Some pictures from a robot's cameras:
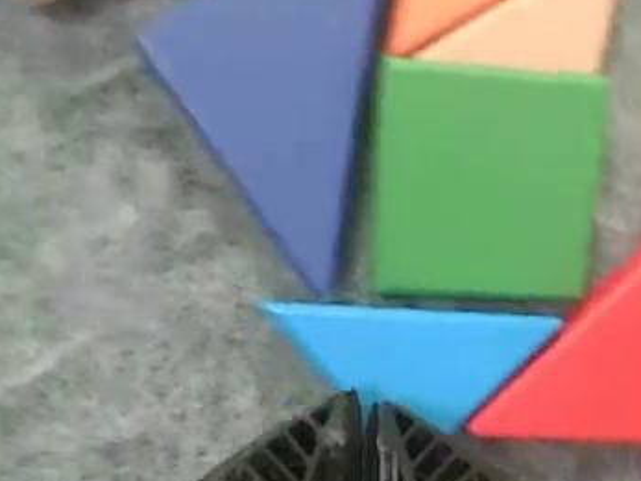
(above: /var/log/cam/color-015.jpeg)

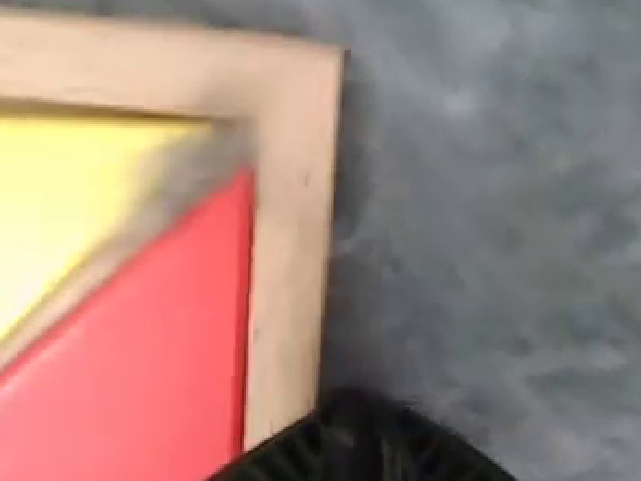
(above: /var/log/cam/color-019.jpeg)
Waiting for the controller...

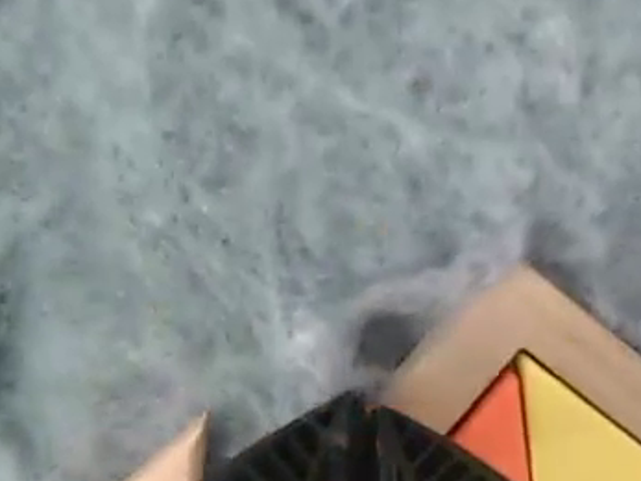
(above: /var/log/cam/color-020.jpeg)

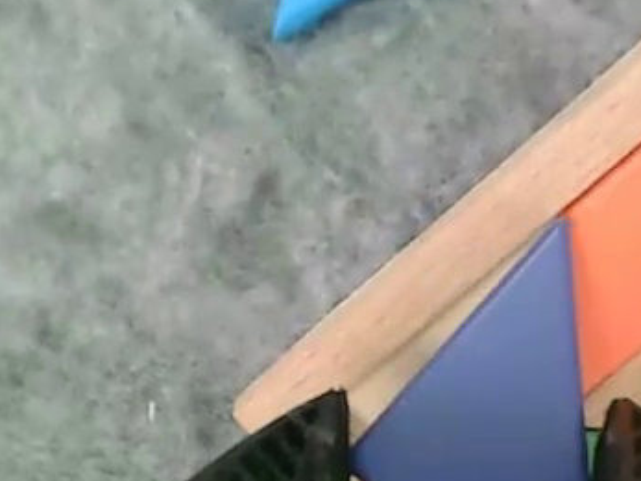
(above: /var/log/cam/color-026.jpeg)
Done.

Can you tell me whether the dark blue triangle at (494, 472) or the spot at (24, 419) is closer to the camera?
the dark blue triangle at (494, 472)
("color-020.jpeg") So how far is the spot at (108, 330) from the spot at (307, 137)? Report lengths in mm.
42 mm
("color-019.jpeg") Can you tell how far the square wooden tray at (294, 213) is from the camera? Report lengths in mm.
106 mm
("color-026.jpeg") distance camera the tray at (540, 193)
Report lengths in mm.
126 mm
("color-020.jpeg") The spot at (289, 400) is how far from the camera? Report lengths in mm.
131 mm
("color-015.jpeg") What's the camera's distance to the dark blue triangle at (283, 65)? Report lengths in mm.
130 mm
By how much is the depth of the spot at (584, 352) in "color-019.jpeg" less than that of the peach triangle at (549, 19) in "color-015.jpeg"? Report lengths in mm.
24 mm
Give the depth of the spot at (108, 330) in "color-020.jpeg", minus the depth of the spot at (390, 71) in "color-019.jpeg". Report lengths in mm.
26 mm
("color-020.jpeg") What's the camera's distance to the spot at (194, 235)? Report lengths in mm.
126 mm
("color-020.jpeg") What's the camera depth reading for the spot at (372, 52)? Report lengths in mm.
119 mm
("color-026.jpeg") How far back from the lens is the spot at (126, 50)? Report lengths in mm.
129 mm
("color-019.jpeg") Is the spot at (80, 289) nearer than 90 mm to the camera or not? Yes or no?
no
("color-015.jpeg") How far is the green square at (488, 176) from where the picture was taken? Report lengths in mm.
130 mm
